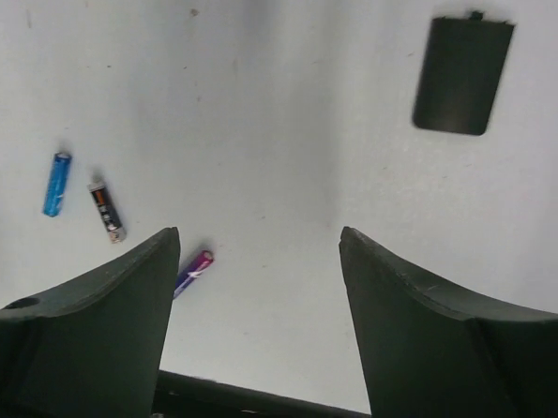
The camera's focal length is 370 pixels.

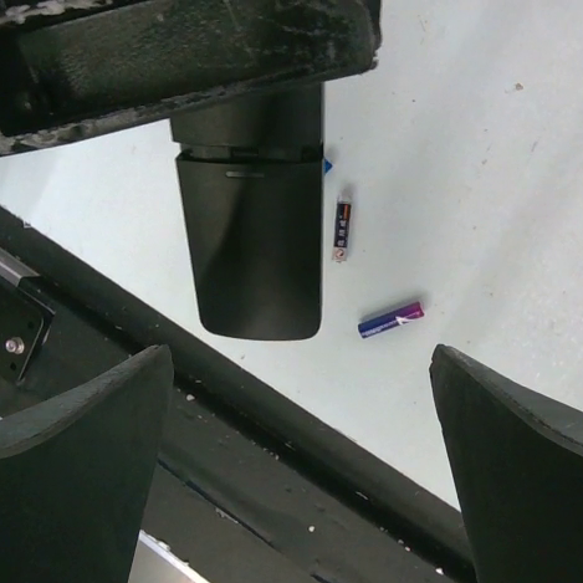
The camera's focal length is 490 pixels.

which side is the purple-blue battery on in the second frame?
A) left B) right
B) right

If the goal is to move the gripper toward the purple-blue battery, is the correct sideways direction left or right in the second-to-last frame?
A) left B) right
A) left

